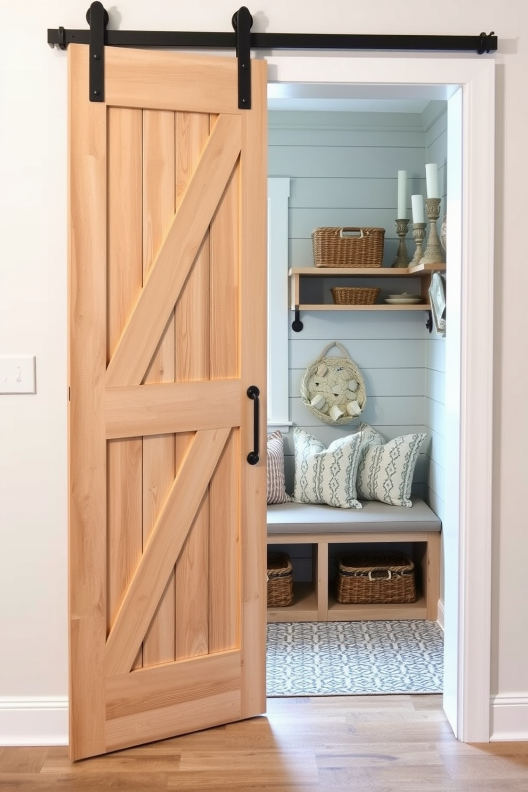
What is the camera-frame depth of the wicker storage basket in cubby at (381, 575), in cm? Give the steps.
Opposite edges: (336, 581), (415, 580)
True span across the view ~ 38.1 cm
Apparent span = sqrt((415 - 336)**2 + (581 - 580)**2) = 79 px
Focal length ~ 820 px
Depth = focal length * true span / apparent span = 820 * 38.1 / 79 = 395.5 cm
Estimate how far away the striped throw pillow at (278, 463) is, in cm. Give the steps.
Opposite edges: (270, 433), (278, 503)
True span across the view ~ 35.6 cm
Apparent span = sqrt((278 - 270)**2 + (503 - 433)**2) = 70 px
Depth = focal length * true span / apparent span = 820 * 35.6 / 70 = 417.0 cm
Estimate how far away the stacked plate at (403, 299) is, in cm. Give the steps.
Opposite edges: (385, 299), (423, 298)
True span across the view ~ 18.9 cm
Apparent span = sqrt((423 - 385)**2 + (299 - 298)**2) = 38 px
Depth = focal length * true span / apparent span = 820 * 18.9 / 38 = 407.8 cm
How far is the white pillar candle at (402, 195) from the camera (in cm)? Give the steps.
Opposite edges: (401, 170), (401, 219)
True span across the view ~ 24.5 cm
Apparent span = 219 - 170 = 49 px
Depth = focal length * true span / apparent span = 820 * 24.5 / 49 = 410.0 cm
